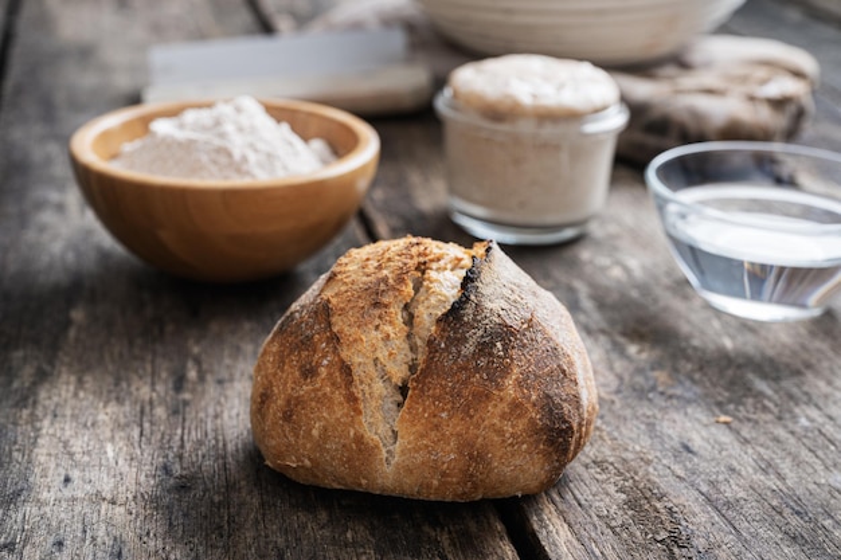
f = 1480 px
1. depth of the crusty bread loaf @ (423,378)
54.3 cm
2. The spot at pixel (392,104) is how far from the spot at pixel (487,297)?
41.2 cm
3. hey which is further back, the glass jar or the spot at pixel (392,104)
the spot at pixel (392,104)
